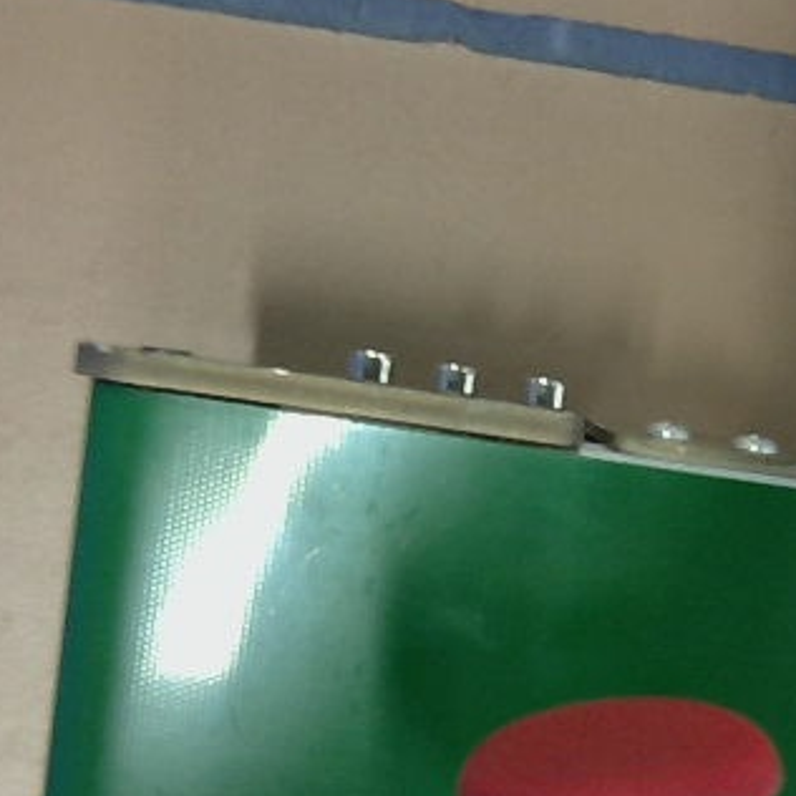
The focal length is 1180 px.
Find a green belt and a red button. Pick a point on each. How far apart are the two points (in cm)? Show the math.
Green belt: pixel (222, 565), depth ≈ 19.8 cm
Red button: pixel (615, 772), depth ≈ 14.2 cm
Difference in the image plane ≈ 6.7 cm
Depth difference = 19.8 - 14.2 = 5.6 cm
Distance = √(difference in the image plane² + depth difference²) = √(6.7² + 5.6²) = 8.7 cm
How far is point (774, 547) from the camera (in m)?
0.202
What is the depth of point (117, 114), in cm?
25.4
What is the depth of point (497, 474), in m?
0.198
